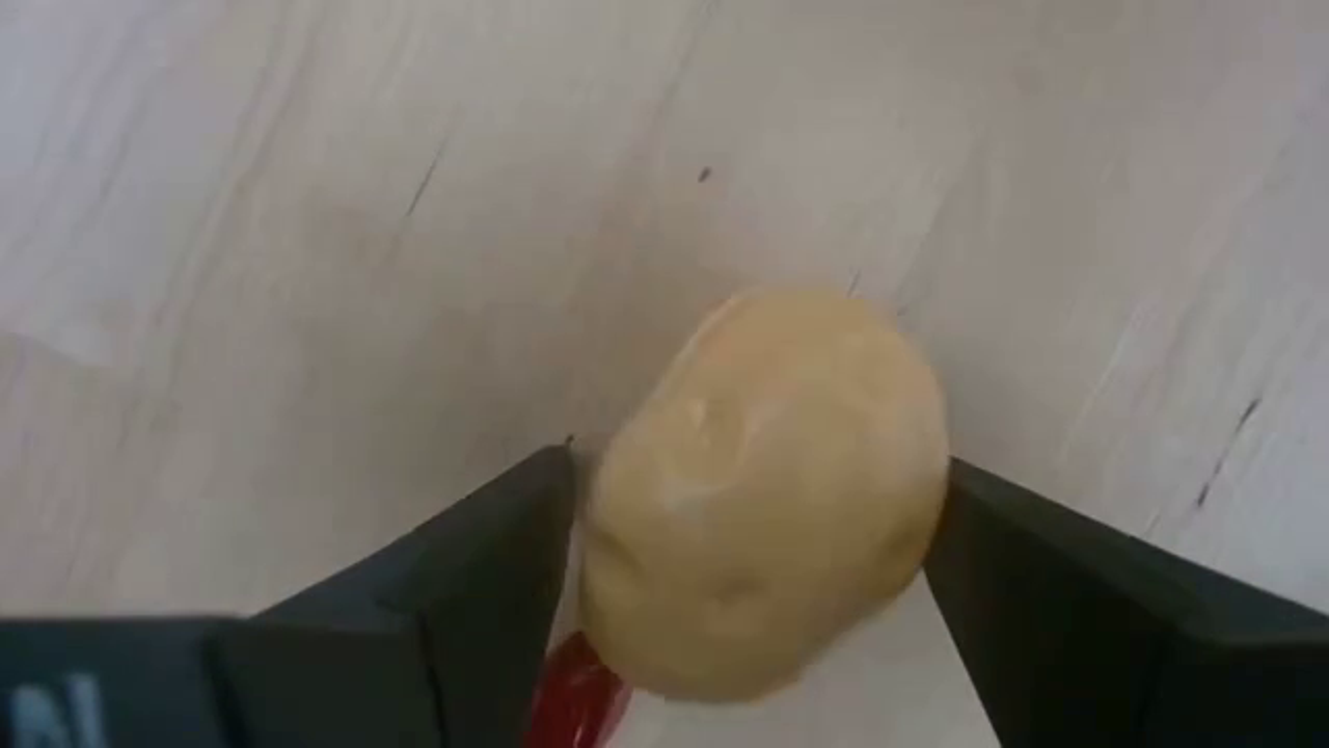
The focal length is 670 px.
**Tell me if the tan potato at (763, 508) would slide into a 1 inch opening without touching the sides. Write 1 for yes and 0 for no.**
0

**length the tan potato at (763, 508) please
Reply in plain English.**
2.4 inches end to end.

